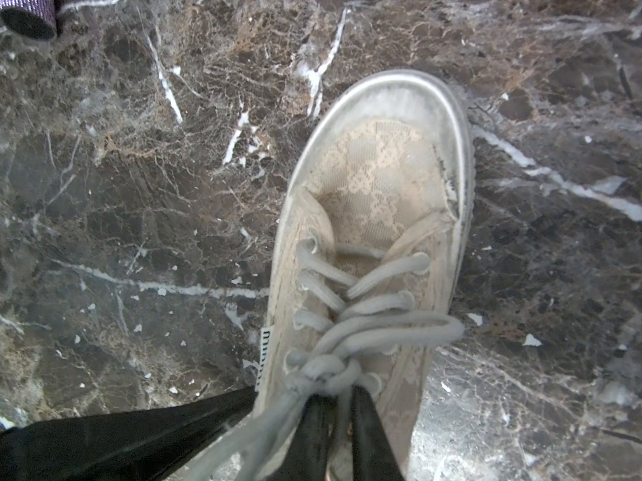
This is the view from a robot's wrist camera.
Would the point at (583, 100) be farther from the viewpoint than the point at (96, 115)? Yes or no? No.
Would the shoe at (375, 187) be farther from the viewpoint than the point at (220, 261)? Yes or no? No.
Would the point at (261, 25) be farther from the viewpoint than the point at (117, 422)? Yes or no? Yes.
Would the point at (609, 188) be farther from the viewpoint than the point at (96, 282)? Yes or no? No.
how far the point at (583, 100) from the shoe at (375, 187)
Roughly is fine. 12 cm.
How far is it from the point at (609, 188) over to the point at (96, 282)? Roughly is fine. 36 cm.
